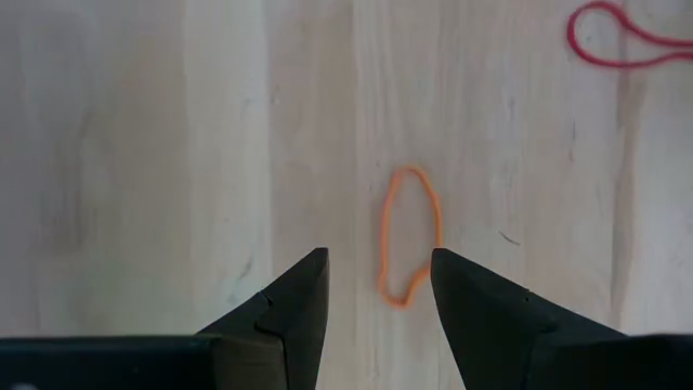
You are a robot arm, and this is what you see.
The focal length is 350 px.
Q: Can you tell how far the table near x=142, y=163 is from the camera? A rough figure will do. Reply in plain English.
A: From the viewpoint of this photo, the table near x=142, y=163 is 196mm away.
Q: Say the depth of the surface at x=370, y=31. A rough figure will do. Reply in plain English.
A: Judging by eye, the surface at x=370, y=31 is 186mm from the camera.
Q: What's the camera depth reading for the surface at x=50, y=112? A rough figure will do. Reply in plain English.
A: The depth of the surface at x=50, y=112 is 197mm.
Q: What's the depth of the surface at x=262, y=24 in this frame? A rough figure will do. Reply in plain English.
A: The depth of the surface at x=262, y=24 is 189mm.
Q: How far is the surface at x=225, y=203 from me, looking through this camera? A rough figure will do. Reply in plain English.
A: The surface at x=225, y=203 appears at a camera distance of 195mm.
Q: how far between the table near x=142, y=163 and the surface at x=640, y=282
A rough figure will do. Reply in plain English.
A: The estimated distance from the surface at x=640, y=282 to the table near x=142, y=163 is 281mm.
